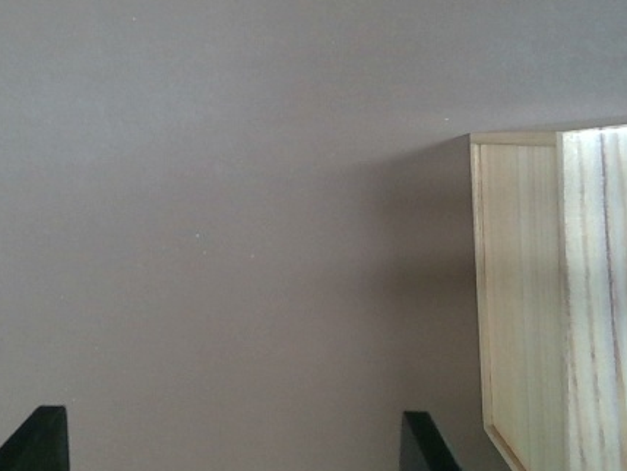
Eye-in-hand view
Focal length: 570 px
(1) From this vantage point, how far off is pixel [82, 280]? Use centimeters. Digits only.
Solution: 63.7
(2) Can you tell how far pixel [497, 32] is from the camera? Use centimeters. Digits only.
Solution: 61.4
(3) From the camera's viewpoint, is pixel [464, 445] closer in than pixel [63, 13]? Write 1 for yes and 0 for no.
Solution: 0
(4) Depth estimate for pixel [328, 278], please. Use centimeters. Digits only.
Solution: 64.9
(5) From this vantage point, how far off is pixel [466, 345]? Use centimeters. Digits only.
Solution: 66.7
